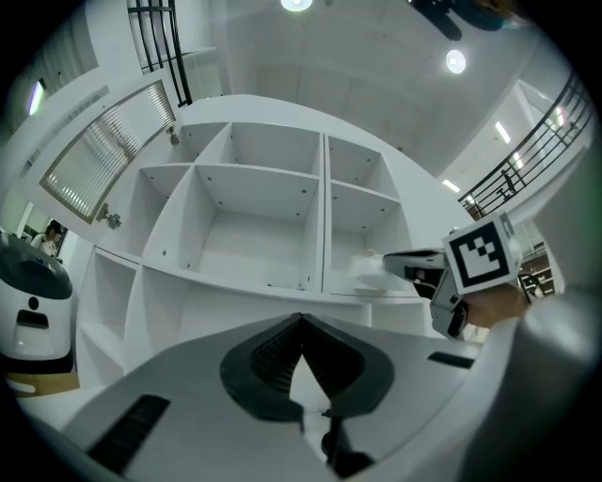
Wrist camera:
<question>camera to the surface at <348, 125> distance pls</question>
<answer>about 1.222 meters</answer>
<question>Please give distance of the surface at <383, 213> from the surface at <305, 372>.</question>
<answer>about 0.638 meters</answer>
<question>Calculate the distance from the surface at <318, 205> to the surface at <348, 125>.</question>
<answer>about 1.509 meters</answer>
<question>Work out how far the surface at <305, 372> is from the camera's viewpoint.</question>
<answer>about 0.389 meters</answer>
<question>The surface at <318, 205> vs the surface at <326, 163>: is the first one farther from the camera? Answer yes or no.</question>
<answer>no</answer>
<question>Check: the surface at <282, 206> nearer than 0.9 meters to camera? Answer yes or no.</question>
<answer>yes</answer>
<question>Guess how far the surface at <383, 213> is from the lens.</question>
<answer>about 0.485 meters</answer>
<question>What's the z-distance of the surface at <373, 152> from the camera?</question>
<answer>about 0.554 meters</answer>
